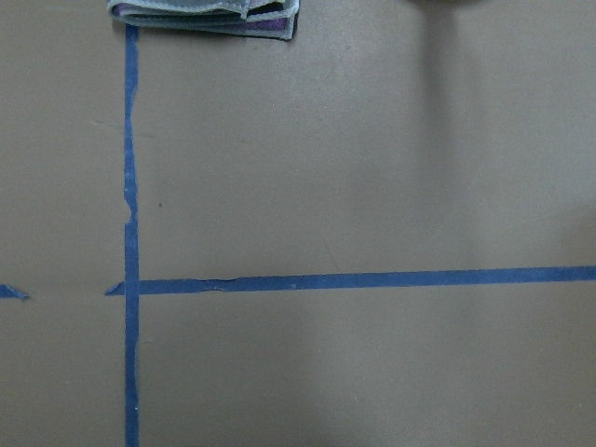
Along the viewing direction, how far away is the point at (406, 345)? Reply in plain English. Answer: In this image, the depth of the point at (406, 345) is roughly 29.7 centimetres.
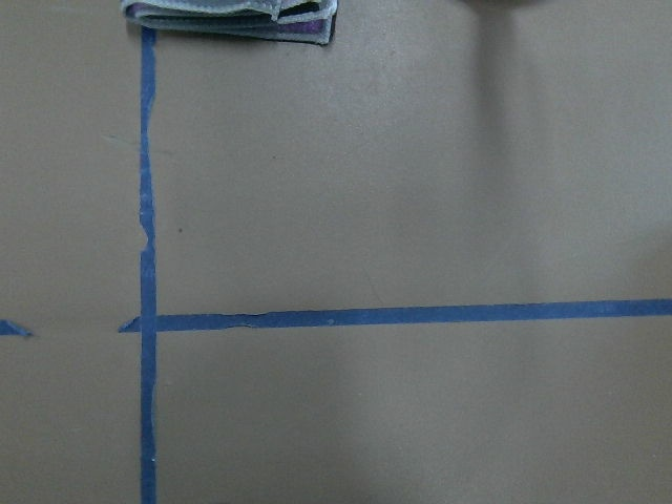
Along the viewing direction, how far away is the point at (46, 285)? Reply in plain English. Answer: In this image, the depth of the point at (46, 285) is roughly 30.6 centimetres.
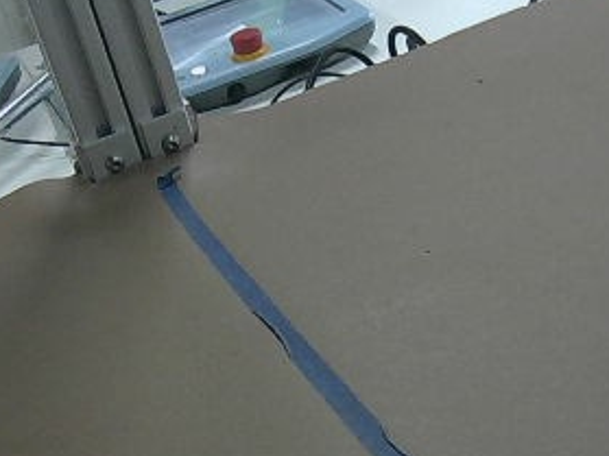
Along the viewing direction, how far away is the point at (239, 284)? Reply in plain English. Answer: In this image, the depth of the point at (239, 284) is roughly 45.0 centimetres.
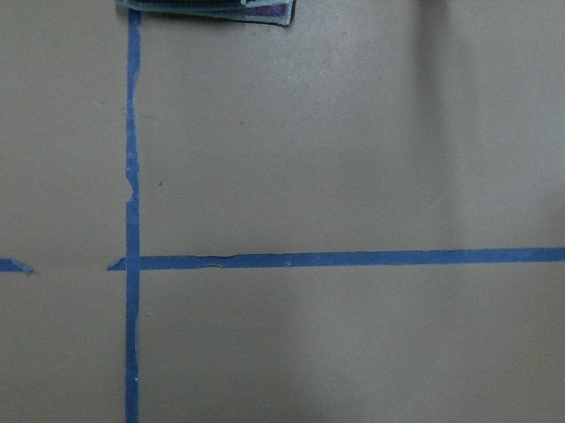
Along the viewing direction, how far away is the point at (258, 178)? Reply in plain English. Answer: In this image, the depth of the point at (258, 178) is roughly 29.9 centimetres.
